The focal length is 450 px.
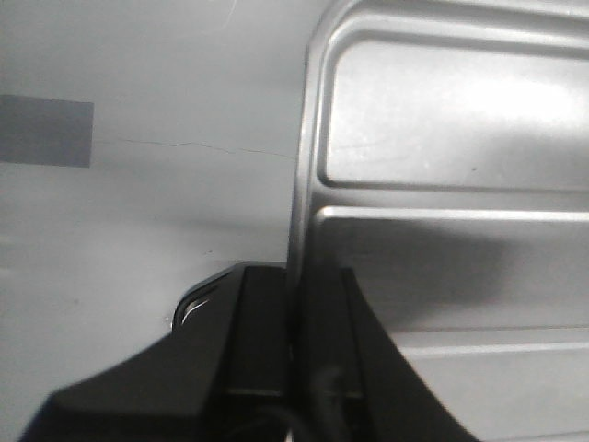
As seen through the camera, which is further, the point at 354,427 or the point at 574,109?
the point at 574,109

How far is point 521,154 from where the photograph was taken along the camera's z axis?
131mm

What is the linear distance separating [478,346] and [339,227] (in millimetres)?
63

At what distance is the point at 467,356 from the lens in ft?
0.468

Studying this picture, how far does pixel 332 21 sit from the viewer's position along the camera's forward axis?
0.362ft

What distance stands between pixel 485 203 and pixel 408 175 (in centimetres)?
2.5

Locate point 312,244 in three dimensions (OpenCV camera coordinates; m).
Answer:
(0.007, 0.011, 0.118)

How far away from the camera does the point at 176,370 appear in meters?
0.067

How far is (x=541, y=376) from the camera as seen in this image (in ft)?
0.490

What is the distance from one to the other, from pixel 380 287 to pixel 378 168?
0.034 m

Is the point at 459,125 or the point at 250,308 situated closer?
the point at 250,308

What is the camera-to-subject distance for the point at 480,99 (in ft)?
0.415

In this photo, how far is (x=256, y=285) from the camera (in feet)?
0.345

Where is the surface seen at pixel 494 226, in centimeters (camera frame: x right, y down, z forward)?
(6.1, 0.7, 13.1)

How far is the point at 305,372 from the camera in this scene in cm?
7.6

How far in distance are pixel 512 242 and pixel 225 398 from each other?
3.92 inches

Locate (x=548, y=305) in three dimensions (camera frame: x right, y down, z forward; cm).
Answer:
(8.2, 3.2, 14.2)

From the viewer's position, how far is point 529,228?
134 mm

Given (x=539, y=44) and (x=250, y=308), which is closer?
(x=250, y=308)

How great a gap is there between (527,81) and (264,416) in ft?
0.367

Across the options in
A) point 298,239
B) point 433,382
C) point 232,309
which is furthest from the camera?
point 433,382

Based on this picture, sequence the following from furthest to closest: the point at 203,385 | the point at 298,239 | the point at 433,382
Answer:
the point at 433,382, the point at 298,239, the point at 203,385
